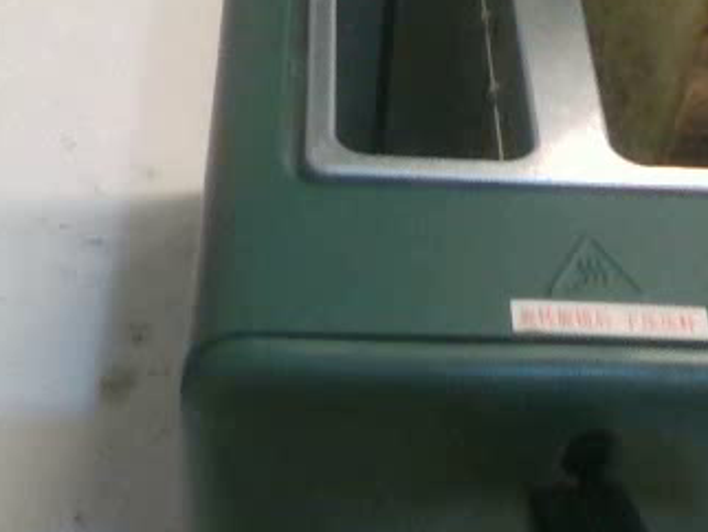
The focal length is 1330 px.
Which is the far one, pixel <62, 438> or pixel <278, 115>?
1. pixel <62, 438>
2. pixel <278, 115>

1

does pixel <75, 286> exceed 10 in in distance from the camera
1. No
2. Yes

2

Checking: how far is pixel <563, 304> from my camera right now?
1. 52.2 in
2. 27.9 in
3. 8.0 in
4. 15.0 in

3

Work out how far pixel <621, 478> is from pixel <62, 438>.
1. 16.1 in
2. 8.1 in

2

